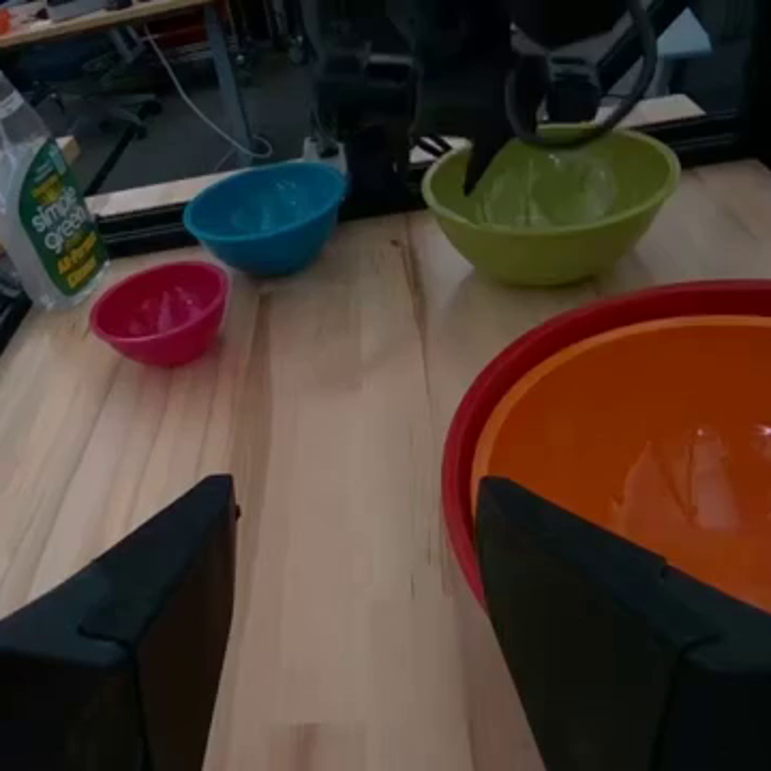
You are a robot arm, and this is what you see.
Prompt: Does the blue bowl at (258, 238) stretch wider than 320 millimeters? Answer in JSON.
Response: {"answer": false}

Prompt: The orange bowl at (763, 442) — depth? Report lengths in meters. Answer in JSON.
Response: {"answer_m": 0.338}

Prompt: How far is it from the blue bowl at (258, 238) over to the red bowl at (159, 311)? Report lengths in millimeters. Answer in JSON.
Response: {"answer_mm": 106}

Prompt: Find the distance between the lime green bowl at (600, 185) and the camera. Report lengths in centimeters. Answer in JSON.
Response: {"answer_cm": 58.7}

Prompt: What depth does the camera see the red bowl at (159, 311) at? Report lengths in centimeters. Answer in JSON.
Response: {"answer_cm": 60.4}

